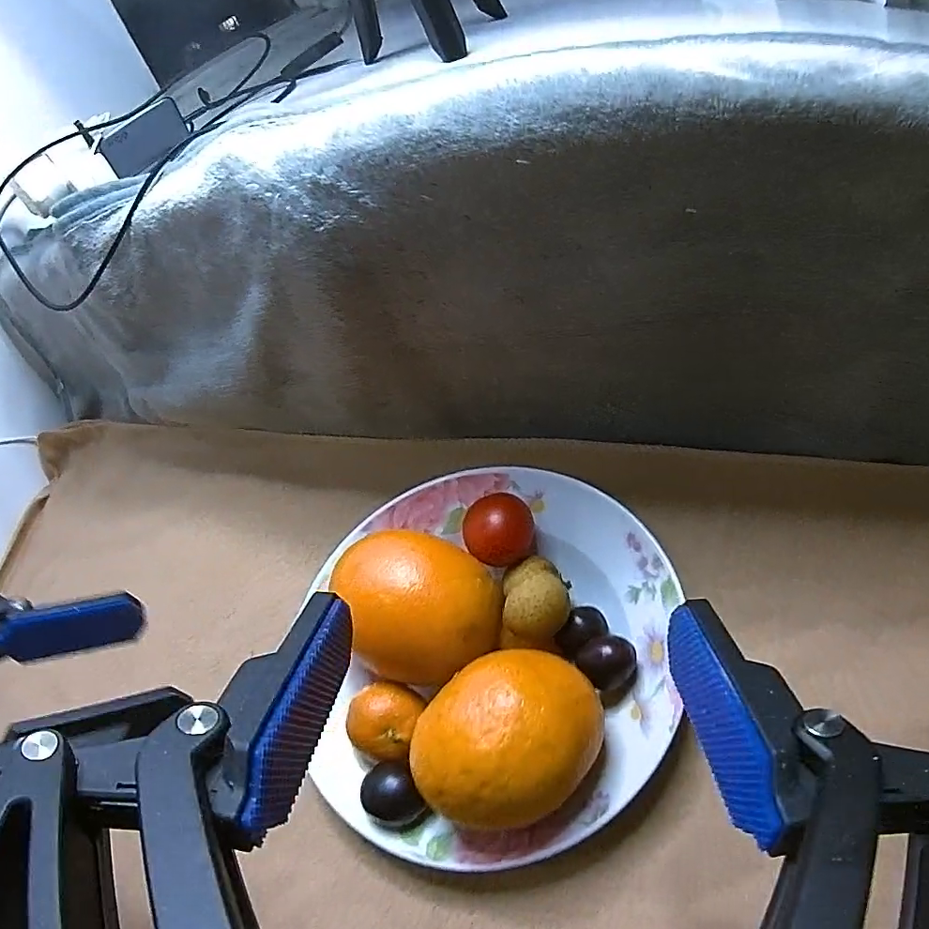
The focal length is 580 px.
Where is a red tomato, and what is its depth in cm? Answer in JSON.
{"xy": [496, 529], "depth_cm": 24.4}
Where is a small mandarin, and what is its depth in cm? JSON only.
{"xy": [387, 721], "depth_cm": 21.1}
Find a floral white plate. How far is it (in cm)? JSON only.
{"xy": [624, 520], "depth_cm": 24.1}
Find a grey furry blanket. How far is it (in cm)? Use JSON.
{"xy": [688, 241], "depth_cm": 17.6}
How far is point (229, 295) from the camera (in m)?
0.257
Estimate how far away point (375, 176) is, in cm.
18.6
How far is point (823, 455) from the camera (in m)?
0.241
